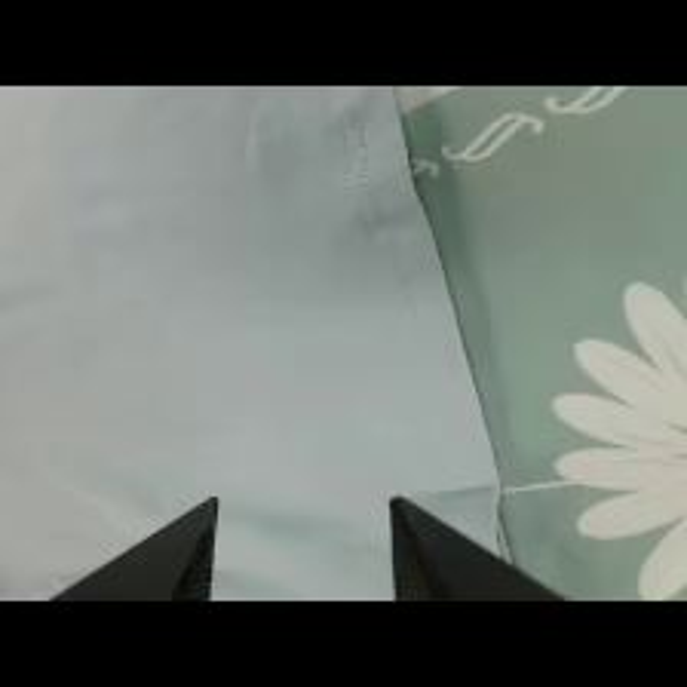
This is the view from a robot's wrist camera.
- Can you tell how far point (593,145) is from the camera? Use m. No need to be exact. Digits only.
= 0.22
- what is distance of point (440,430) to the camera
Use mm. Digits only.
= 275
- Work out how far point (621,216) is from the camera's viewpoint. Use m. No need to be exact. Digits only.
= 0.22
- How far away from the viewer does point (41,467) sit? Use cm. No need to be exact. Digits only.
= 41
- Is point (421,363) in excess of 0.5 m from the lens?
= no
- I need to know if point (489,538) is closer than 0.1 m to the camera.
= no
